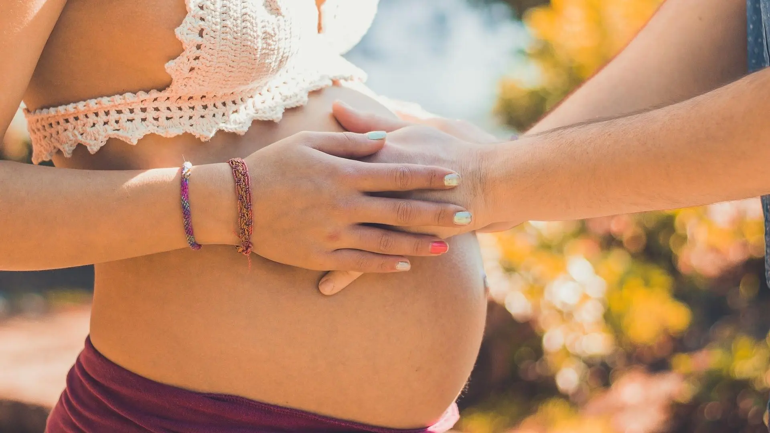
The woven friendship bracelet at (x=243, y=204) — depth? Give it in inches. Digits only. 23.5
How far away from the viewer does the pink and purple braided bracelet at (x=187, y=205) sit? Give it in inches. Digits only. 23.3
Distance of the spot at pixel (x=68, y=237) from the lens? Give it in inches. Digits only. 22.8
What depth does the camera see the spot at pixel (x=179, y=93) at? Give it in inches. Digits only. 24.7
Check whether the spot at pixel (x=240, y=115) lies at a greater depth than the spot at pixel (x=692, y=148). yes
how far away is the woven friendship bracelet at (x=243, y=204) from the pink and purple braided bracelet at (x=187, y=205)
Give it in inches. Digits only. 1.5
